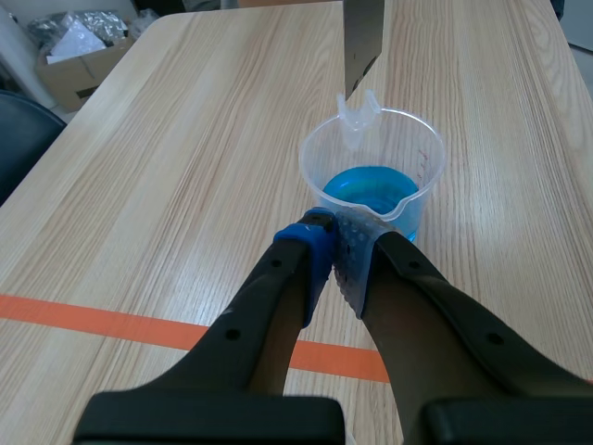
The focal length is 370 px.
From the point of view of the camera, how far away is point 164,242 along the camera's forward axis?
13.02 inches

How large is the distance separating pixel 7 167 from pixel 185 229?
0.888ft

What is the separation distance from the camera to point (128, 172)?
39.7 centimetres

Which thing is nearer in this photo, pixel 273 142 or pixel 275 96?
pixel 273 142

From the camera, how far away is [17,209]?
1.274ft

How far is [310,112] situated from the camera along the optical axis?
41.2 centimetres

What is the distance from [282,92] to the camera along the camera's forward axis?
44.5 cm

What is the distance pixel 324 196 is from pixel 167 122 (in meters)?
0.295

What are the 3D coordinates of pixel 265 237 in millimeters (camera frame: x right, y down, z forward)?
(-30, 8, 317)

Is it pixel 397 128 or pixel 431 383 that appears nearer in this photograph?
pixel 431 383

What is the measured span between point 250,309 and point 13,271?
0.372 metres

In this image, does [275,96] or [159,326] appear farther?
[275,96]

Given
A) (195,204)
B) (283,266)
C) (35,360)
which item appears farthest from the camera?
(195,204)

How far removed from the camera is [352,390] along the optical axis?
0.768 feet

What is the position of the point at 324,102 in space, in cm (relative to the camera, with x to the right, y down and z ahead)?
(2.9, -14.6, 42.0)

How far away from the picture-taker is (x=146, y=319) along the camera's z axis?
286mm

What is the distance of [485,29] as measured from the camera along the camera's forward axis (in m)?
0.463

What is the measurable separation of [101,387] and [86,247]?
5.45 inches

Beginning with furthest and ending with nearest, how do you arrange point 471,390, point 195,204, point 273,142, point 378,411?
point 273,142 → point 195,204 → point 378,411 → point 471,390

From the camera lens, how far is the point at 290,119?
1.348 ft

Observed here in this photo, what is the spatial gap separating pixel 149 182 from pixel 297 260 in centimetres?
34.0

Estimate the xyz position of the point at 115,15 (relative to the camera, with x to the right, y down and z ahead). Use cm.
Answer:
(-96.6, -112.2, 189.1)

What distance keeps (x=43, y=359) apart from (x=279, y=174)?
0.250 m
